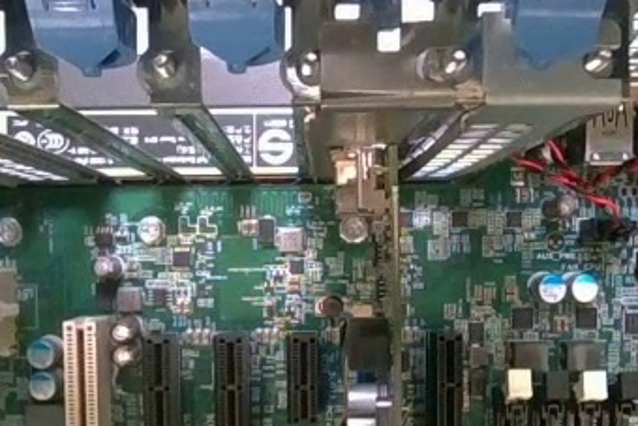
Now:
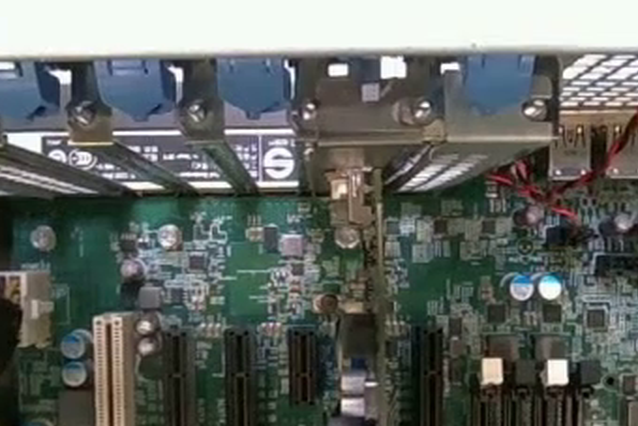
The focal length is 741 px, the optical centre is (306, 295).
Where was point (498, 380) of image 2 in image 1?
[526, 393]
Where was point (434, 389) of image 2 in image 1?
[452, 404]
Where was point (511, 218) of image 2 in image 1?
[540, 209]
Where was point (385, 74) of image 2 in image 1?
[407, 17]
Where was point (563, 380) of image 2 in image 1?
[602, 393]
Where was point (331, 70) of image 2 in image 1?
[338, 11]
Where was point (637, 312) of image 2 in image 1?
out of view
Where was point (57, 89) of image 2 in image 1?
out of view
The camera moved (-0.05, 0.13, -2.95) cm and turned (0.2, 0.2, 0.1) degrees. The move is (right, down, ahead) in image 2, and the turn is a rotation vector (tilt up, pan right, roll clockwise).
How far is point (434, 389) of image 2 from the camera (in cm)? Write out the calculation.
Same point in image 1: (452, 404)
Lens distortion: small
With the camera's turn undone = (452, 404) rotated by (-0.2, -0.2, -0.1) degrees = (450, 406)
Parallax in y = 406 - 389 = 17 px
Pixels from centre = 406 - 295 = 111 px
Depth = (focal length * move down - pixels from centre * move ahead) / parallax = (741 * 0.13 - 111 * (-2.95)) / 17 = (96.33 - (-327.45)) / 17 = 423.78 / 17 = 24.9 cm
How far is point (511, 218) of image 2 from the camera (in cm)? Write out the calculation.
Same point in image 1: (540, 209)
Lens distortion: small
With the camera's turn undone = (540, 209) rotated by (-0.2, -0.2, -0.1) degrees = (537, 211)
Parallax in x = 537 - 511 = 26 px
Pixels from centre = 537 - 306 = 231 px
Depth = (focal length * move right - pixels from centre * move ahead) / parallax = (741 * (-0.05) - 231 * (-2.95)) / 26 = (-37.05 - (-681.45)) / 26 = 644.4 / 26 = 24.8 cm
